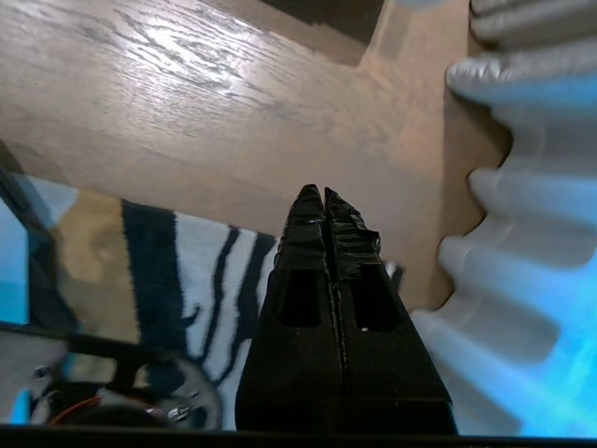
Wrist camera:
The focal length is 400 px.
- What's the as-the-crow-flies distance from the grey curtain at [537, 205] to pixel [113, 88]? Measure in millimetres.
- About 789 millimetres
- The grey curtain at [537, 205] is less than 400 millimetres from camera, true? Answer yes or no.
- No
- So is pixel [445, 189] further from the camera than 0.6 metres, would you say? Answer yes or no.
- Yes
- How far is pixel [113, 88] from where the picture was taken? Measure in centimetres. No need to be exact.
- About 63 centimetres
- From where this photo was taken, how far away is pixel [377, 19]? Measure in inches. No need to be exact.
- About 30 inches
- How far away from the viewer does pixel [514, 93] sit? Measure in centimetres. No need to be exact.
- About 76 centimetres
